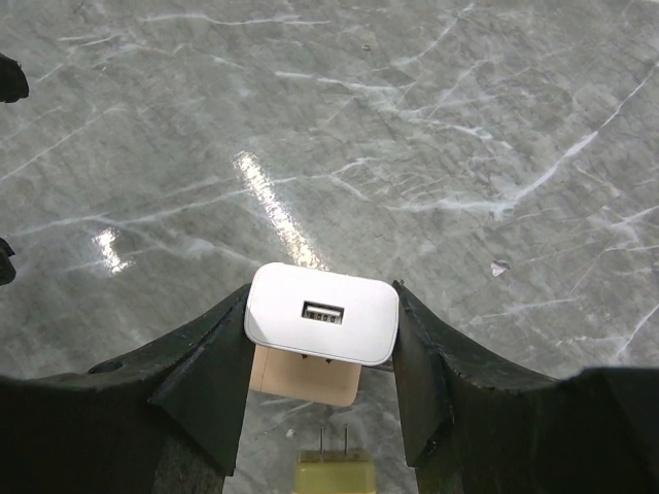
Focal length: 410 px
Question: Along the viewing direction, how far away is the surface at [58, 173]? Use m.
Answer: 0.252 m.

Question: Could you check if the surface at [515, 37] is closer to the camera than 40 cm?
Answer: Yes.

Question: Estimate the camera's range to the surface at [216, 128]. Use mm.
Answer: 266 mm.

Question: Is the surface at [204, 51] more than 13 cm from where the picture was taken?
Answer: Yes.

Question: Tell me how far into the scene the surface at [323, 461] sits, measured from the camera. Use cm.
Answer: 20.4 cm.

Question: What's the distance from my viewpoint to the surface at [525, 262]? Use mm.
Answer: 258 mm.

